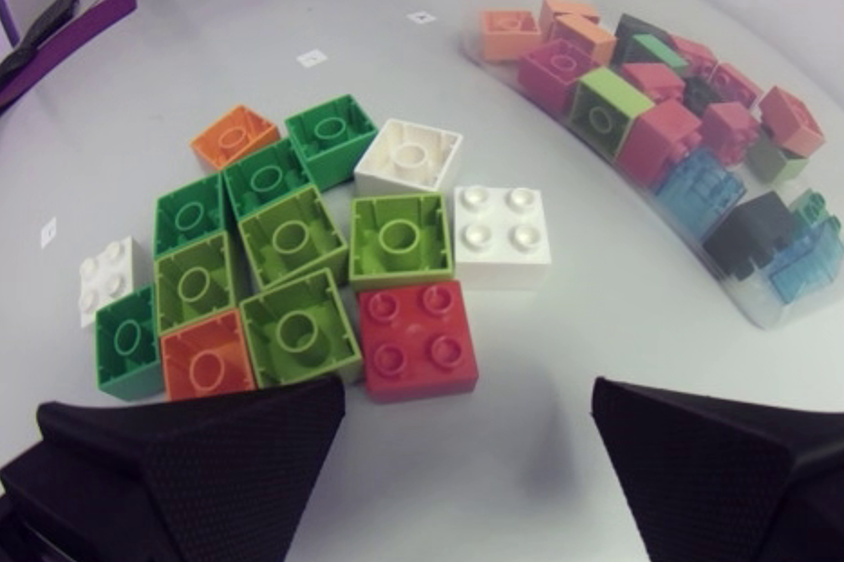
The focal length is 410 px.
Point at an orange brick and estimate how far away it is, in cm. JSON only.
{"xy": [243, 132], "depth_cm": 14.9}
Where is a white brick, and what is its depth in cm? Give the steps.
Pixel: (499, 219)
Edges: (501, 188), (501, 288)
Size in the image = 288 - 188 = 100 px
Physical size ~ 3.5 cm
Depth = focal length * physical size / size in the image = 410 * 3.5 / 100 = 14.3 cm
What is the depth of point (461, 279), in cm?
13.9
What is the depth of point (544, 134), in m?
0.189
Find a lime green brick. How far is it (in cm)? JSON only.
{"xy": [400, 228], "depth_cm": 13.2}
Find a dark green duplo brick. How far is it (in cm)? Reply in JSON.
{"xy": [331, 129], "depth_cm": 15.6}
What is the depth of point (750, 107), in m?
0.100
